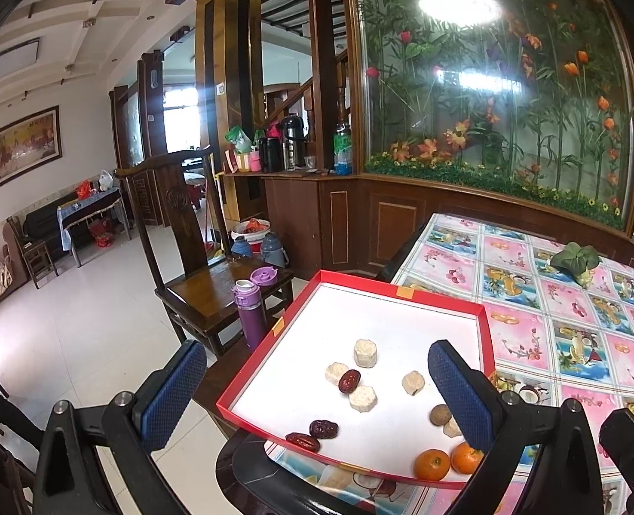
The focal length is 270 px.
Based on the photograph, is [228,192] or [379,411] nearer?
[379,411]

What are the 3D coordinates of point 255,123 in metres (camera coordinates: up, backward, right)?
(1.126, -1.979, -0.517)

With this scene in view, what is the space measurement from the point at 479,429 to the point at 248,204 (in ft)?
7.356

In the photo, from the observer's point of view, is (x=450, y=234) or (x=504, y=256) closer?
(x=504, y=256)

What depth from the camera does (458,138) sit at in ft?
3.819

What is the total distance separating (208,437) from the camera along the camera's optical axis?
0.814 metres

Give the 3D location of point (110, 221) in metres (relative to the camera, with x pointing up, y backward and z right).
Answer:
(0.549, -3.002, -3.034)

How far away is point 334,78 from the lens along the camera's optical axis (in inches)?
57.04

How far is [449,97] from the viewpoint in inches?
43.72

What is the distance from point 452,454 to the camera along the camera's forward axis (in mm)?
168

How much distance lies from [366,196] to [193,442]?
61.88 inches

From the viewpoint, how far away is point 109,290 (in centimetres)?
184.4

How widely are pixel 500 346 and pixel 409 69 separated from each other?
1.489m

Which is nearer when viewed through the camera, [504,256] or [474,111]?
[504,256]

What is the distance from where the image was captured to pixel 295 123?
1.719 meters

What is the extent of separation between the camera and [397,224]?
1.523 m

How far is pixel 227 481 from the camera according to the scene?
17.4 centimetres

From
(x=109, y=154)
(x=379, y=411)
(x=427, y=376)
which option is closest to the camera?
(x=379, y=411)

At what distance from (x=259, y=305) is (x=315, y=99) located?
1384 millimetres

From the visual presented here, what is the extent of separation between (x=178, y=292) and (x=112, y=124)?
4.491m

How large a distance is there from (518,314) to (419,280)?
7.66 inches

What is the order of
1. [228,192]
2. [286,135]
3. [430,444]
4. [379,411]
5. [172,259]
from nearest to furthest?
[430,444] < [379,411] < [286,135] < [228,192] < [172,259]

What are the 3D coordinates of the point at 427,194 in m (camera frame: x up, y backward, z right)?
(0.348, -1.349, 0.609)
